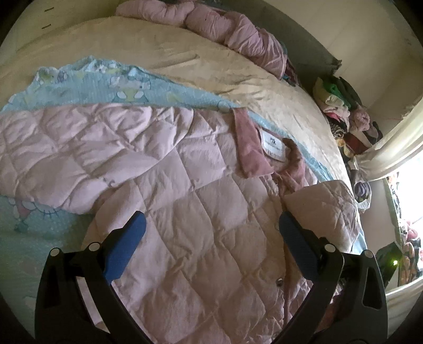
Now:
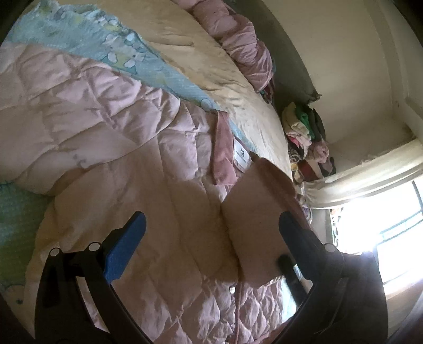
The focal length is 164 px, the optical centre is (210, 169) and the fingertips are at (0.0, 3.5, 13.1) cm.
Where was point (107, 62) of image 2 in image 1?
[118, 100]
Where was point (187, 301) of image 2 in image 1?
[222, 296]
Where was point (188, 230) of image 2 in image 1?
[223, 227]
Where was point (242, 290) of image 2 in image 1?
[291, 283]
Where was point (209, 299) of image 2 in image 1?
[250, 294]
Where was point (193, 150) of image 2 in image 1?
[216, 151]
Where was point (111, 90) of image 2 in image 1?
[125, 122]
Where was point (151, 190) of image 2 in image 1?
[178, 195]
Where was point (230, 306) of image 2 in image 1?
[277, 300]
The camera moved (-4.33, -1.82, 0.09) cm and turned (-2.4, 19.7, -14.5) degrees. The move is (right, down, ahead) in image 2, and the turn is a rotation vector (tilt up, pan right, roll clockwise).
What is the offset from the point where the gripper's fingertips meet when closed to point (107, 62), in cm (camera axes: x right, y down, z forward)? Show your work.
In image 1: (118, 100)
Lens distortion: too large to triangulate
Depth by eye ≈ 16.8 cm
Right of the camera ≈ -15.6 cm
Down from the camera ≈ -16.1 cm
From the fingertips = (right, down, depth) - fingertips = (-15.6, -16.1, 16.8) - (0.0, 3.5, 13.1) = (-15.6, -19.6, 3.7) cm
Between the fingers? no
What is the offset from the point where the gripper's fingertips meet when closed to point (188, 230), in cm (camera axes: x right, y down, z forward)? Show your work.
In image 1: (223, 227)
Lens distortion: small
Corrected for the turn = (223, 227) rotated by (2.4, -19.7, 14.5) degrees = (151, 216)
Disparity in x = 151 - 188 = -37 px
Pixels from centre = 151 - 210 = -59 px
Depth = (focal length · move right - pixels from centre · move ahead) / disparity = (164 · (-4.33) - (-59) · 0.09) / (-37) = (-710.12 - (-5.31)) / (-37) = -704.81 / (-37) = 19.0 cm
Right of the camera ≈ -2.8 cm
Down from the camera ≈ 7.6 cm
From the fingertips = (right, down, depth) - fingertips = (-2.8, 7.6, 19.0) - (0.0, 3.5, 13.1) = (-2.8, 4.1, 5.9) cm
Between the fingers? no
